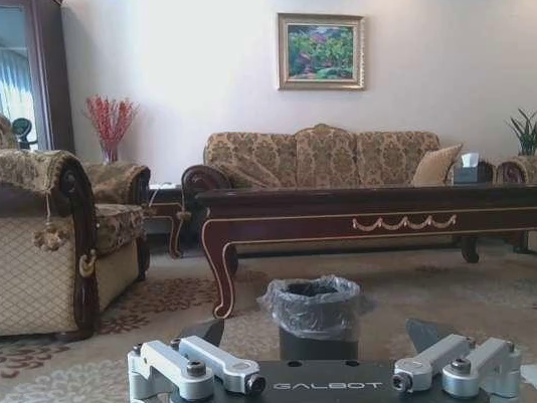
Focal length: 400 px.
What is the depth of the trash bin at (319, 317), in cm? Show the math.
True size ≈ 22.3 cm
Edge pixels: (273, 317), (358, 317)
Size in pixels = 358 − 273 = 85 px
Distance from the camera = focal length × true size ÷ size in pixels = 400 × 22.3 ÷ 85 = 104.9 cm
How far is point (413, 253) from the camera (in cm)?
286.3
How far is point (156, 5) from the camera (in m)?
3.380
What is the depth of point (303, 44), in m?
3.569
